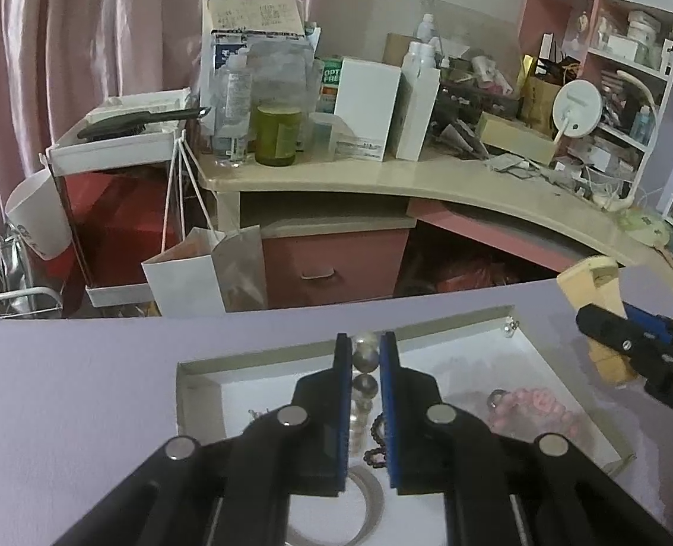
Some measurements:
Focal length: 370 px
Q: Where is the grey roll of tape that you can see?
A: In the shallow white tray
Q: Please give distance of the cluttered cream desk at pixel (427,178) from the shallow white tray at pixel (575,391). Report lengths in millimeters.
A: 503
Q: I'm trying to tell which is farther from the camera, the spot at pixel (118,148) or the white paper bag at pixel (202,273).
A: white paper bag
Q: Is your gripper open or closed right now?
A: Your gripper is nearly closed, with only a narrow gap between its fingers.
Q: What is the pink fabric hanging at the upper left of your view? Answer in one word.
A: Curtain
